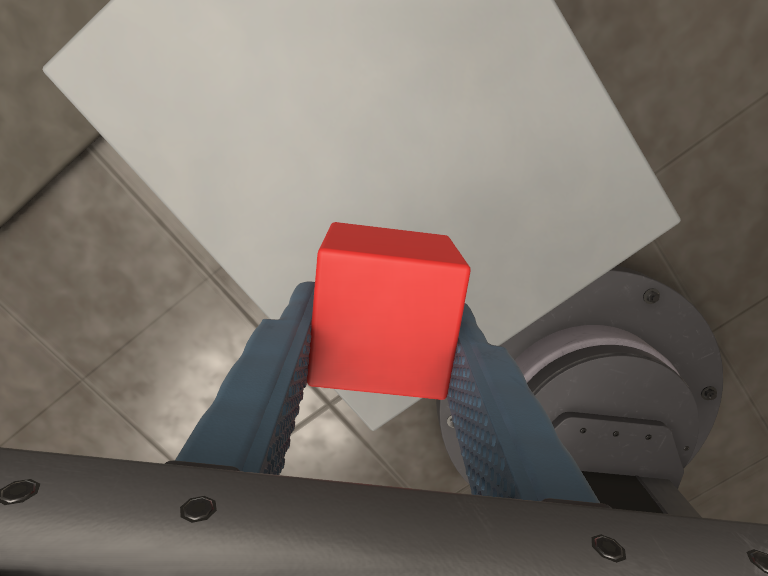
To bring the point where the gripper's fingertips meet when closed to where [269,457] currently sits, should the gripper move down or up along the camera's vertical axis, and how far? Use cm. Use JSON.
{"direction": "down", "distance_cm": 2.2}

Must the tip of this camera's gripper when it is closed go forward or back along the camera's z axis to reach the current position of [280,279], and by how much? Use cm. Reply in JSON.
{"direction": "forward", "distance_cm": 14.1}

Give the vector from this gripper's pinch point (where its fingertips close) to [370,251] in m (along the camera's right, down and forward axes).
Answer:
(-0.003, -0.024, -0.051)

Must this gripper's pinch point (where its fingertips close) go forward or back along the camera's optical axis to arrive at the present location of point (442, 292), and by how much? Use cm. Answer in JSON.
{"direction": "back", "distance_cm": 5.0}

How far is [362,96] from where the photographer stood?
312mm

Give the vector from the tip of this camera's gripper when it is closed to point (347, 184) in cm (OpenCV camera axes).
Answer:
(-2.3, -8.3, 12.1)

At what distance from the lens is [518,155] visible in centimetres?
32.6

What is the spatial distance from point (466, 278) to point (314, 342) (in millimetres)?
55

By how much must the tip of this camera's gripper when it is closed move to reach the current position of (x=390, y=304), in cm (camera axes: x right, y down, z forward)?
(0.4, -0.7, -4.9)

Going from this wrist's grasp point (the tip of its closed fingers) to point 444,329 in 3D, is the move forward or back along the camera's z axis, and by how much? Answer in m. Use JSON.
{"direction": "back", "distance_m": 0.046}

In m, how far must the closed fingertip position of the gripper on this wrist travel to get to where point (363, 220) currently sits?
0.143

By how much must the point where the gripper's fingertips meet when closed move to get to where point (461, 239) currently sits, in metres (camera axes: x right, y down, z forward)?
(0.056, -0.047, 0.135)

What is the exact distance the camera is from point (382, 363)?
0.165 metres

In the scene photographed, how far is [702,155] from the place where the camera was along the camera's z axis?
0.740 meters

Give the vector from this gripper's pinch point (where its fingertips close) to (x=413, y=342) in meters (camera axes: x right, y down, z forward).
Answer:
(0.012, 0.006, -0.045)

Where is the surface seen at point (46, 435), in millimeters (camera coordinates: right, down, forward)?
(-602, 263, 863)

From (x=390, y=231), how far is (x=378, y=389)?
0.063 metres

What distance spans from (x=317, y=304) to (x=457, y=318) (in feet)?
0.153

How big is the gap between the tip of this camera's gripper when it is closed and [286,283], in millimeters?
158

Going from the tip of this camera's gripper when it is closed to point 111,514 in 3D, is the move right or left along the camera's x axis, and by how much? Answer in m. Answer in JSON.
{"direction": "left", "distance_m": 0.034}
